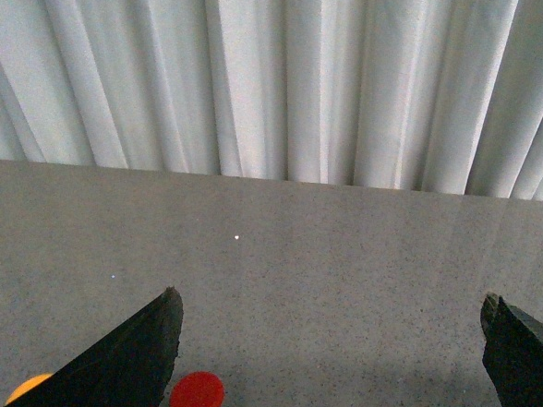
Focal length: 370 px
Q1. From the camera's perspective on the wrist, up or down to point at the red button @ (196, 398)?
A1. down

Q2. Test item: indicate whether the red button @ (196, 398) is located left or right of the gripper.
A2. left

Q3. Estimate how much forward motion is left before the fingertips draw even with the red button @ (196, 398). Give it in inches. Just the number.
A3. 3.4

